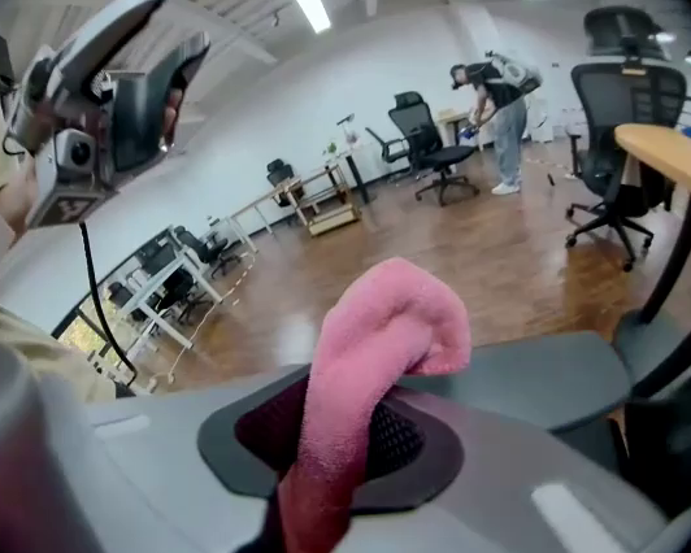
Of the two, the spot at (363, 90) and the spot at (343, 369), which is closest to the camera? The spot at (343, 369)
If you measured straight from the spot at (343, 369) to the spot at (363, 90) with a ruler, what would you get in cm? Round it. 371 centimeters
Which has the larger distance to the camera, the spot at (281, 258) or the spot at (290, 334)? The spot at (281, 258)
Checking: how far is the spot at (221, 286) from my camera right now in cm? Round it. 260 centimeters
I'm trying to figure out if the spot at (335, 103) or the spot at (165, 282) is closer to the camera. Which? The spot at (165, 282)
